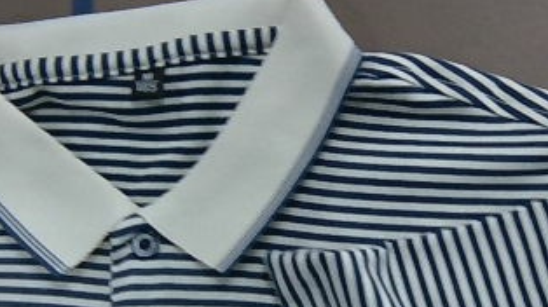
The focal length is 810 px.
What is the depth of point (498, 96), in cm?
33.0
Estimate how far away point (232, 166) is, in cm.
33.5
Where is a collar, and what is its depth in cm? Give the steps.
Position in the image: (37, 187)
Edges: (129, 11), (163, 235)
Span in pixels = √((163 − 129)² + (235 − 11)²) = 227 px
Actual span ≈ 9.9 cm
Distance from the camera = focal length × actual span ÷ span in pixels = 810 × 9.9 ÷ 227 = 35.3 cm
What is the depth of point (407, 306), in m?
0.323
